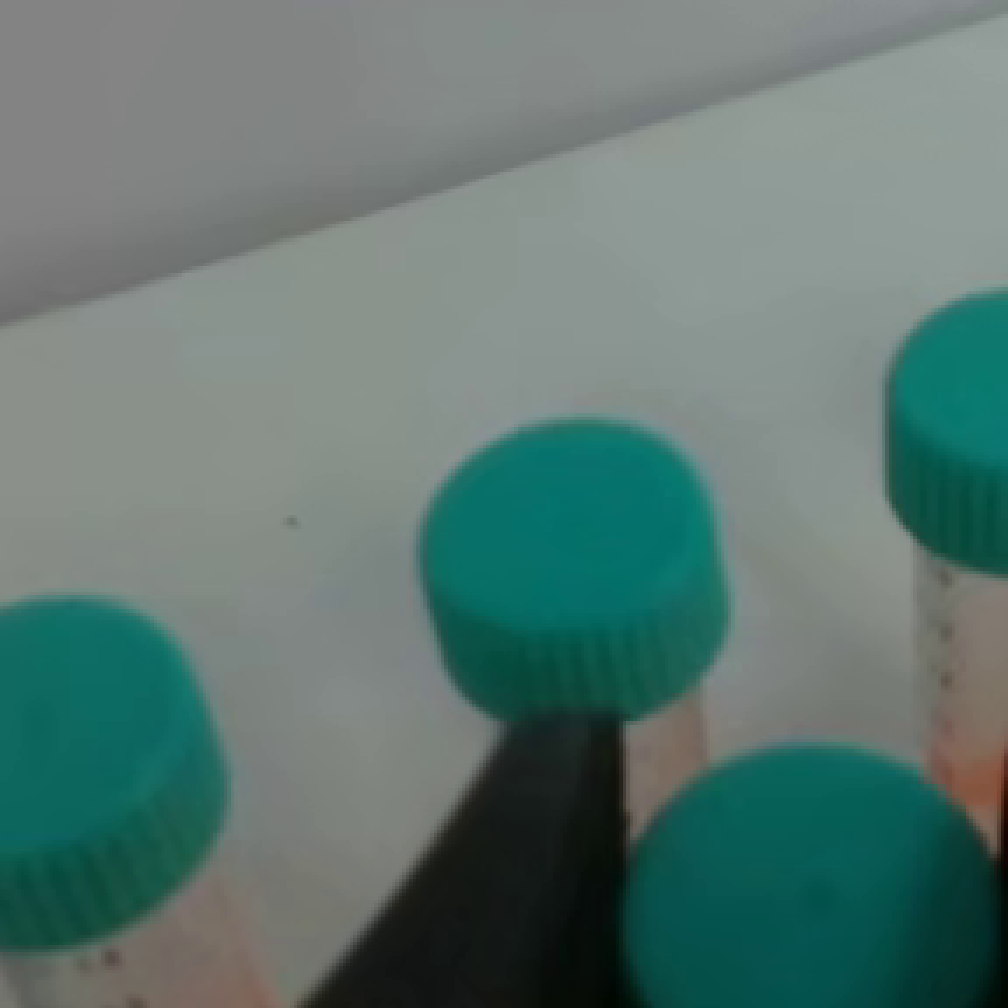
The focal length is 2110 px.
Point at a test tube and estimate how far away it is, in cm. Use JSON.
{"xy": [813, 946], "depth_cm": 10.8}
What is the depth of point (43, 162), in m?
0.352
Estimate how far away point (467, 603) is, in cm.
15.2
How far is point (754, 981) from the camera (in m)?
0.106
